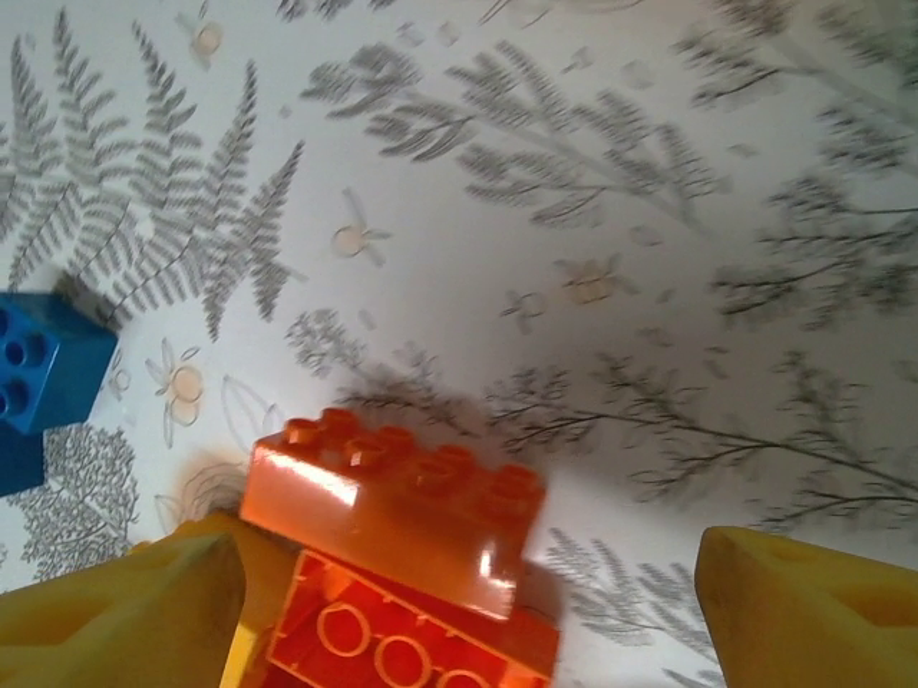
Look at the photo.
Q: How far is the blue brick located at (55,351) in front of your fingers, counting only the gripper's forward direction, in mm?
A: 69 mm
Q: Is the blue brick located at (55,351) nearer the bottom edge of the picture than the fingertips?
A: no
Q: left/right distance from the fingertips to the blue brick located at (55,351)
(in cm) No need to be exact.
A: left by 11 cm
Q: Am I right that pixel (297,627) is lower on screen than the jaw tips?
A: yes
